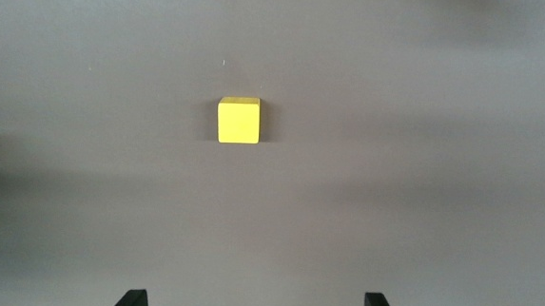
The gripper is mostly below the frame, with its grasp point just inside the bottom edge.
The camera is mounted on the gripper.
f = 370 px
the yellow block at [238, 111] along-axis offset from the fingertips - 29.6 centimeters.
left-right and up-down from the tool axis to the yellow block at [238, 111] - Left: 4.2 centimeters and up: 9.4 centimeters.
